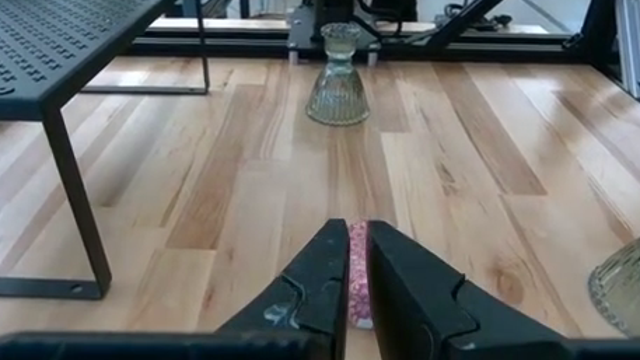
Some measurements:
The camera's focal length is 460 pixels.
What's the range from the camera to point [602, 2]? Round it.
about 23 inches

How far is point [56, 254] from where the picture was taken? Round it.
about 12 inches

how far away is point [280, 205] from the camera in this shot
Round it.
about 14 inches

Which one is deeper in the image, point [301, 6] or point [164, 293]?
point [301, 6]

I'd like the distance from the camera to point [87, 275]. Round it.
about 12 inches

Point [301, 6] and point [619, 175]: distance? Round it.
about 20 inches

